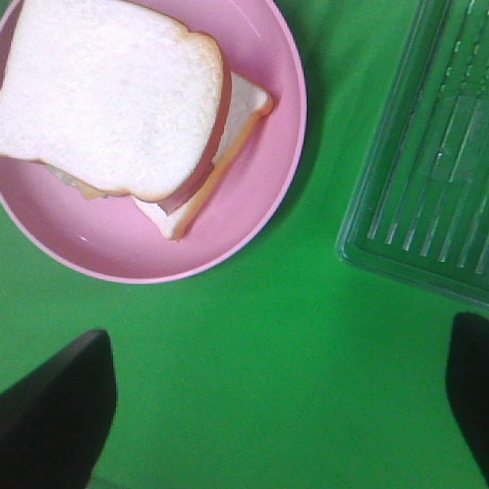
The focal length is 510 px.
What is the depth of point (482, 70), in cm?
30.3
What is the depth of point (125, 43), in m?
0.28
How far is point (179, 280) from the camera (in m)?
0.34
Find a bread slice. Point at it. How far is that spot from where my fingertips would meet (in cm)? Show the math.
Where the fingertips would meet: at (271, 358), depth ≈ 12.0 cm
Bread slice: at (115, 94), depth ≈ 28.2 cm
Forward = object depth - fingertip depth = 28.2 - 12.0 = 16.2 cm
Right of the fingertips ≈ -8.6 cm
Down from the fingertips ≈ -10.4 cm
Straight-line distance = √(forward² + right² + down²) = √(16.2² + (-8.6)² + (-10.4)²) = 21.1 cm
